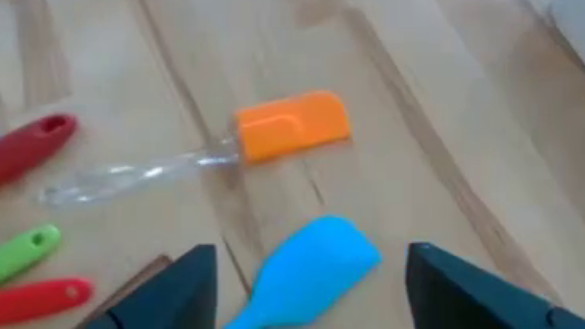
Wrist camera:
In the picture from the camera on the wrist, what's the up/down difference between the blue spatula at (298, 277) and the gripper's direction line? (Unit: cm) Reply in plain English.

To line the gripper up with the blue spatula at (298, 277) in its own frame, it must move 8.1 centimetres down.

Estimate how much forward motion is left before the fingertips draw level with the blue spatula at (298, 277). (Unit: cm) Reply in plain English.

Measured along the approach axis, the fingertips are short of the blue spatula at (298, 277) by 13.2 centimetres.

